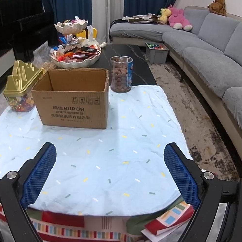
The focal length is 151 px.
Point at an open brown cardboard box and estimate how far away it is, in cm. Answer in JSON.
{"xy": [73, 101], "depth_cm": 43.0}
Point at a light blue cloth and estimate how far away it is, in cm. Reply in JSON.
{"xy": [97, 152], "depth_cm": 42.4}
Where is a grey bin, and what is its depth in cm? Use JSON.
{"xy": [156, 52], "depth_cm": 180.9}
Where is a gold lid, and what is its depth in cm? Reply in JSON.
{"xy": [22, 89], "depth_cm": 52.2}
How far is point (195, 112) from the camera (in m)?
1.136
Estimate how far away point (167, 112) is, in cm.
55.5
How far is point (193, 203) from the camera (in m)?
0.060
